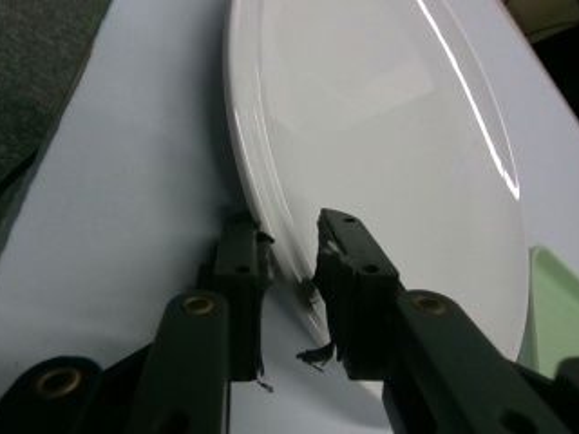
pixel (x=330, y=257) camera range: 3 in.
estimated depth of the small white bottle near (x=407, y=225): Can't see any small white bottle.
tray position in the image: (x=574, y=306)
